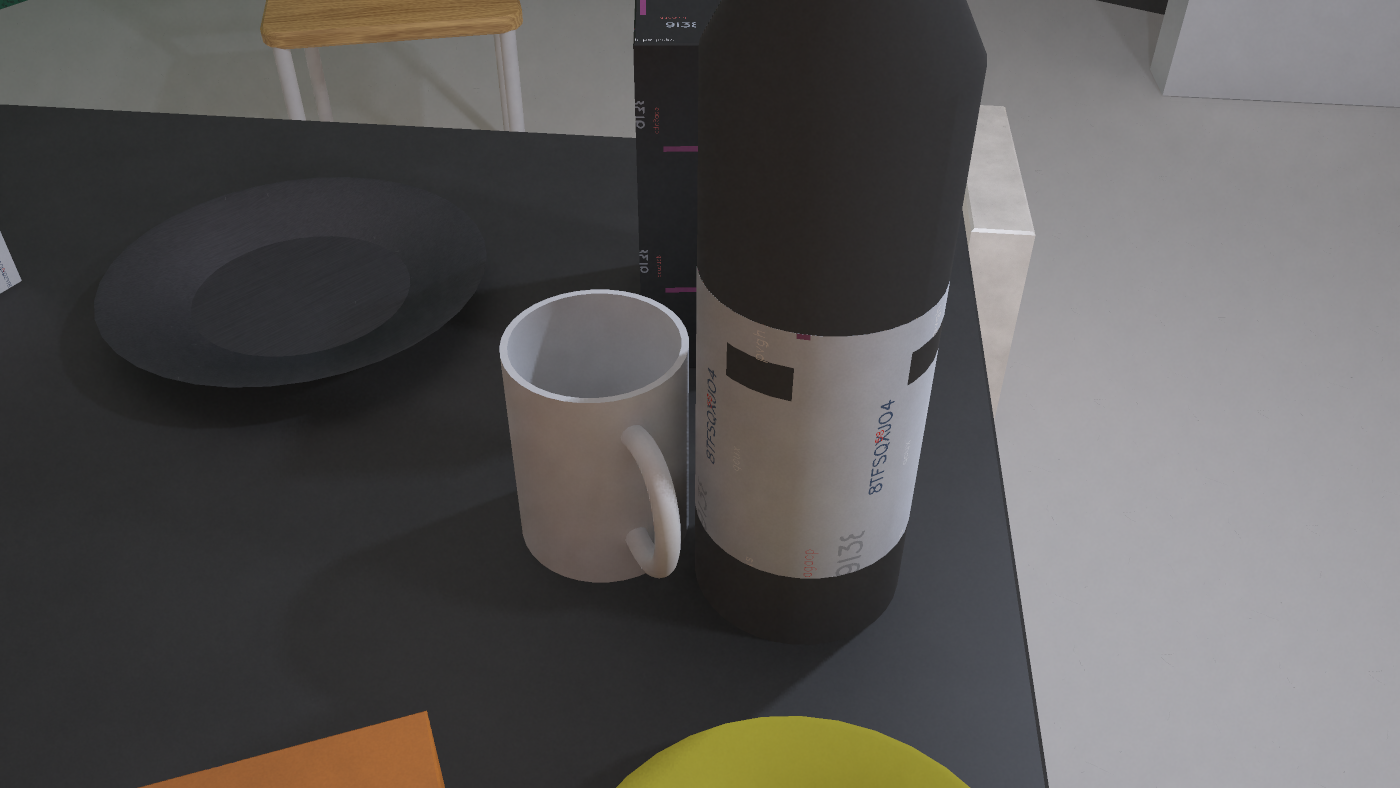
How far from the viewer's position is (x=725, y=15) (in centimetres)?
34.1

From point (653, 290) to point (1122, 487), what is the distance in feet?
4.517

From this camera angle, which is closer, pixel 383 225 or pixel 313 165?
pixel 383 225

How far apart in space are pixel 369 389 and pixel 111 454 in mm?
123

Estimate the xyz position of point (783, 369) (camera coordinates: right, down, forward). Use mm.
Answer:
(28, -8, 383)

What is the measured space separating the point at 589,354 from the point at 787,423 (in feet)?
0.450

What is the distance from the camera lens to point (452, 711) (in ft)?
1.455

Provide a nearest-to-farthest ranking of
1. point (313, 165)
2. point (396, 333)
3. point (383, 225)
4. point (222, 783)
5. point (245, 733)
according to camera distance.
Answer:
1. point (222, 783)
2. point (245, 733)
3. point (396, 333)
4. point (383, 225)
5. point (313, 165)

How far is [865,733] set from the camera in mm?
416

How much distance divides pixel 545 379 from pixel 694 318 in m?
0.112

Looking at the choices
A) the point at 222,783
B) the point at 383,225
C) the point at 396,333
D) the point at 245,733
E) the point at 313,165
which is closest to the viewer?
the point at 222,783

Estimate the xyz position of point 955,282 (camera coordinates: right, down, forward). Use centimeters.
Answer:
(14.8, -6.5, 67.3)

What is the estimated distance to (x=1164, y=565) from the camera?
1.644 meters

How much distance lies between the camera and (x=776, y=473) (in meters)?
0.413

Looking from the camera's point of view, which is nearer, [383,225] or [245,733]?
[245,733]

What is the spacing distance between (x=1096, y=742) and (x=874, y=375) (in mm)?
1199

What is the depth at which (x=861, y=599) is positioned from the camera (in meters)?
0.461

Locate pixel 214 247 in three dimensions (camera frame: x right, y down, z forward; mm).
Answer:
(-284, -86, 680)

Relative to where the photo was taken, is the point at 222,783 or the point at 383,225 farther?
the point at 383,225

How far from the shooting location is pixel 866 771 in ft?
1.344

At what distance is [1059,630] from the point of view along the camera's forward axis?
1.552 metres

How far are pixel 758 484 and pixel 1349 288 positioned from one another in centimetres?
215.2

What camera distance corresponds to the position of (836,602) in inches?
17.93
